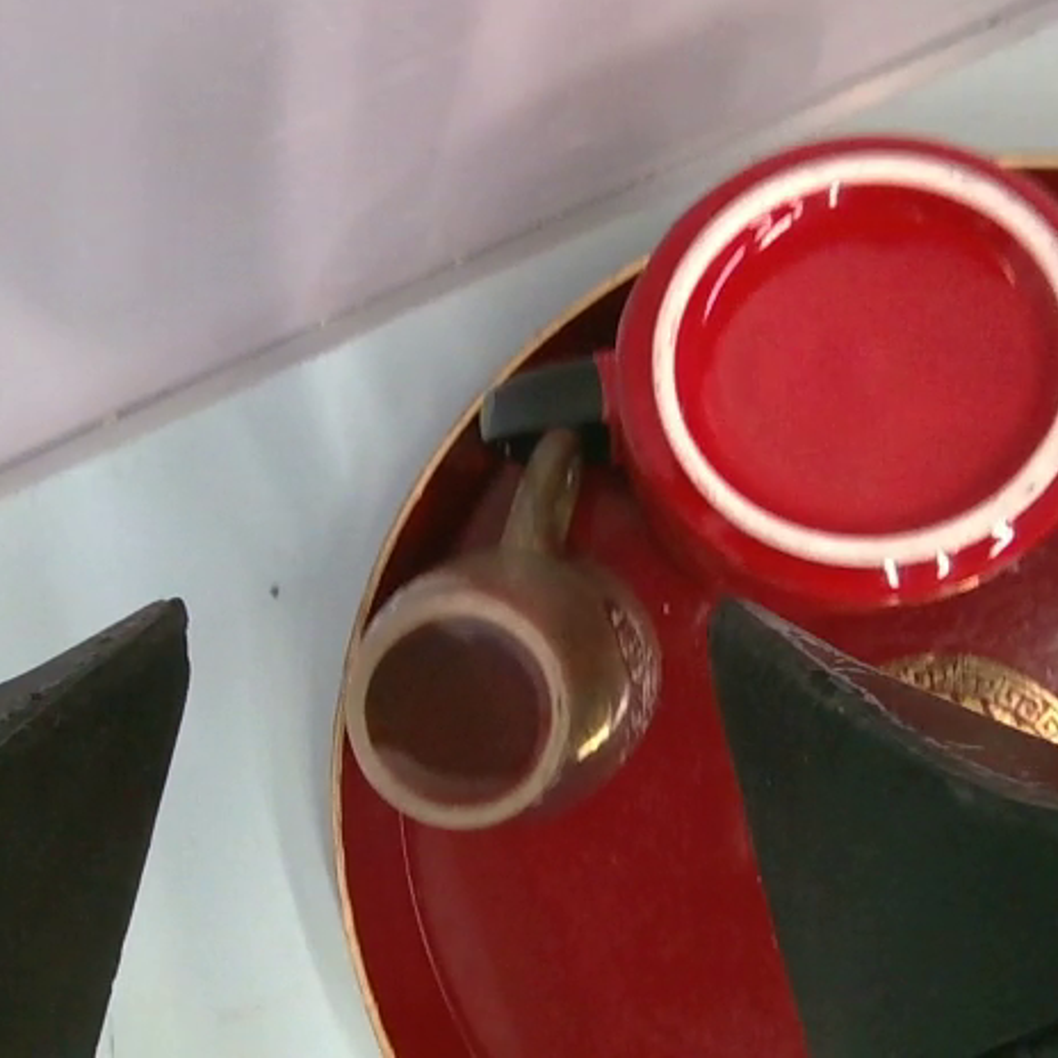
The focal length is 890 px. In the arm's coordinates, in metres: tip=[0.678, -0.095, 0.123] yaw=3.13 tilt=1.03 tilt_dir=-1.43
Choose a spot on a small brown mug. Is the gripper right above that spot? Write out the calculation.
Small brown mug: at (505, 671)
Where the gripper would land: (463, 624)
Error right in the picture: about 0.007 m
Error up in the picture: about -0.009 m
Picture right, in the arm's axes = (cos(yaw), sin(yaw)) = (cos(3.13), sin(3.13)) = (-1.000, 0.012)
Picture up, in the arm's axes = (-sin(yaw), cos(yaw)) = (-0.012, -1.000)
Move = error right * picture right + error up * picture up = 0.007 * (-1.000, 0.012) + (-0.009) * (-0.012, -1.000) = (-0.007, 0.009) m
Goal = tip + move = (0.678, -0.095) + (-0.007, 0.009) = (0.671, -0.086) m
Length of the move = sqrt((-0.007)^2 + 0.009^2) = 0.011 m
Lined up (within 0.02 m)? 0.011 < 0.02, so yes
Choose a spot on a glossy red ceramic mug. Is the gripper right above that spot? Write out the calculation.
Glossy red ceramic mug: at (853, 395)
Where the gripper would land: (463, 624)
Error right in the picture: about 0.067 m
Error up in the picture: about 0.036 m
Picture right, in the arm's axes = (cos(yaw), sin(yaw)) = (cos(3.13), sin(3.13)) = (-1.000, 0.012)
Picture up, in the arm's axes = (-sin(yaw), cos(yaw)) = (-0.012, -1.000)
Move = error right * picture right + error up * picture up = 0.067 * (-1.000, 0.012) + 0.036 * (-0.012, -1.000) = (-0.067, -0.035) m
Goal = tip + move = (0.678, -0.095) + (-0.067, -0.035) = (0.611, -0.130) m
Length of the move = sqrt((-0.067)^2 + (-0.035)^2) = 0.076 m
Lined up (within 0.02 m)? 0.076 >= 0.02, so no
